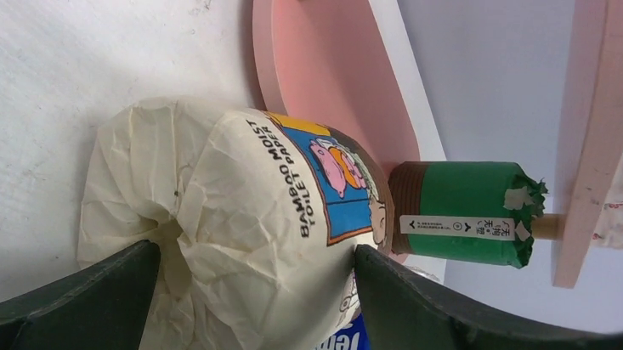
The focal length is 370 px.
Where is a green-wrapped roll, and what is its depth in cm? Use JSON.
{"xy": [470, 204], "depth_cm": 34.2}
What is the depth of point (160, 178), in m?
0.120
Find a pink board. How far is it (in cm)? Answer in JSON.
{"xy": [327, 80], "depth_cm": 28.0}
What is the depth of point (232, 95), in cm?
23.6
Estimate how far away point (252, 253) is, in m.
0.106
